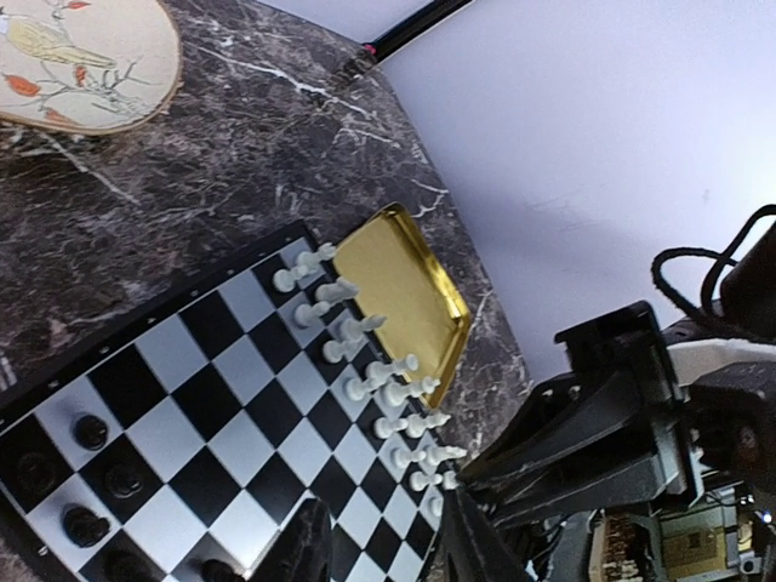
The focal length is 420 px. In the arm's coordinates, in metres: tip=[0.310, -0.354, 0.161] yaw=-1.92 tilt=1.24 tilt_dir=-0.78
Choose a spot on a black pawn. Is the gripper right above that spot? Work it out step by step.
Black pawn: at (85, 528)
Spot straight below the gripper: (171, 512)
Error right in the image ≈ -0.041 m
Error up in the image ≈ -0.016 m
Image right, in the arm's axes = (cos(yaw), sin(yaw)) = (cos(-1.92), sin(-1.92)) = (-0.342, -0.940)
Image up, in the arm's axes = (-sin(yaw), cos(yaw)) = (0.940, -0.342)
Move = error right × image right + error up × image up = -0.041 × (-0.342, -0.940) + (-0.016) × (0.940, -0.342) = (-0.001, 0.044) m
New position = tip + move = (0.310, -0.354) + (-0.001, 0.044) = (0.309, -0.310) m
Length of the move = √((-0.001)² + 0.044²) = 0.044 m
Lined up (within 0.02 m)? 0.044 ≥ 0.02, so no
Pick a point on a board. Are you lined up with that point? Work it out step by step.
Board: at (220, 399)
Spot straight below the gripper: (171, 512)
Error right in the image ≈ 0.018 m
Error up in the image ≈ 0.065 m
Image right, in the arm's axes = (cos(yaw), sin(yaw)) = (cos(-1.92), sin(-1.92)) = (-0.342, -0.940)
Image up, in the arm's axes = (-sin(yaw), cos(yaw)) = (0.940, -0.342)
Move = error right × image right + error up × image up = 0.018 × (-0.342, -0.940) + 0.065 × (0.940, -0.342) = (0.055, -0.039) m
New position = tip + move = (0.310, -0.354) + (0.055, -0.039) = (0.365, -0.393) m
Length of the move = √(0.055² + (-0.039)²) = 0.067 m
Lined up (within 0.02 m)? 0.067 ≥ 0.02, so no
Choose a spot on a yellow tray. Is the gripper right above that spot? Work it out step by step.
Yellow tray: at (386, 257)
Spot straight below the gripper: (171, 512)
Error right in the image ≈ 0.171 m
Error up in the image ≈ 0.263 m
Image right, in the arm's axes = (cos(yaw), sin(yaw)) = (cos(-1.92), sin(-1.92)) = (-0.342, -0.940)
Image up, in the arm's axes = (-sin(yaw), cos(yaw)) = (0.940, -0.342)
Move = error right × image right + error up × image up = 0.171 × (-0.342, -0.940) + 0.263 × (0.940, -0.342) = (0.189, -0.251) m
New position = tip + move = (0.310, -0.354) + (0.189, -0.251) = (0.499, -0.605) m
Length of the move = √(0.189² + (-0.251)²) = 0.314 m
Lined up (within 0.02 m)? 0.314 ≥ 0.02, so no
